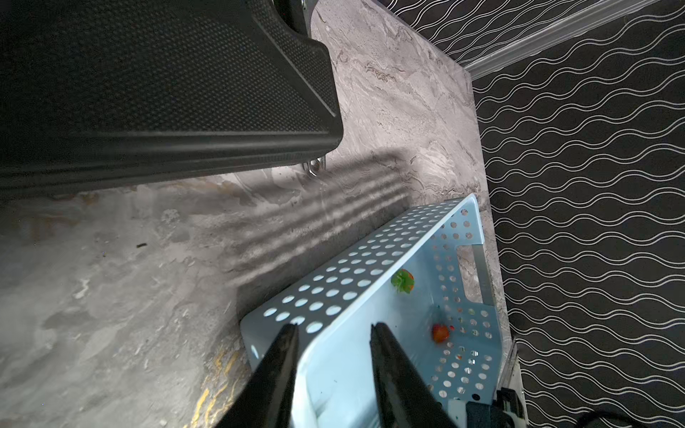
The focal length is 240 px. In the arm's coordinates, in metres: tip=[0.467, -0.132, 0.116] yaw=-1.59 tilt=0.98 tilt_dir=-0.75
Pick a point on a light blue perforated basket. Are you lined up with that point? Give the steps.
Light blue perforated basket: at (346, 296)
Going straight down, the gripper lands at: (236, 306)
Error right in the picture: about 0.042 m
Error up in the picture: about 0.008 m
Picture right, in the arm's axes = (cos(yaw), sin(yaw)) = (cos(-1.59), sin(-1.59)) = (-0.019, -1.000)
Picture up, in the arm's axes = (-sin(yaw), cos(yaw)) = (1.000, -0.019)
Move = error right * picture right + error up * picture up = 0.042 * (-0.019, -1.000) + 0.008 * (1.000, -0.019) = (0.007, -0.042) m
Target = tip + move = (0.467, -0.132) + (0.007, -0.042) = (0.474, -0.174) m
Distance to move = sqrt(0.007^2 + (-0.042)^2) = 0.043 m
Lined up (within 0.02 m)? 0.043 >= 0.02, so no
